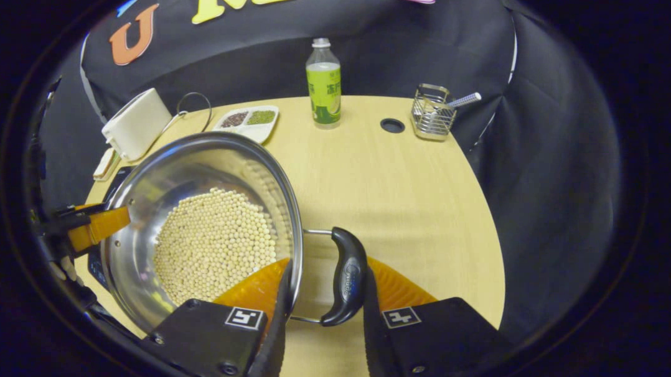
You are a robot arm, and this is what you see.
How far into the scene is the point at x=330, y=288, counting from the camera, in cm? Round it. ~23 cm
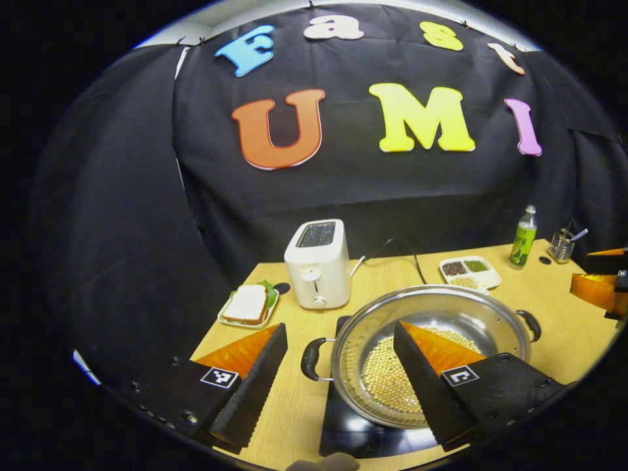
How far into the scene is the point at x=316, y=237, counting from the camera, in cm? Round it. ~48 cm
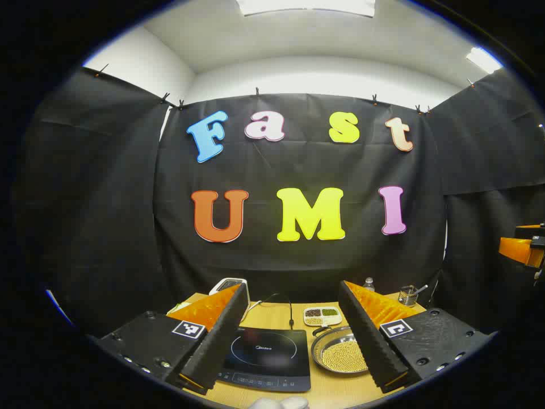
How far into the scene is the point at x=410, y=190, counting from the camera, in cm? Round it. ~82 cm
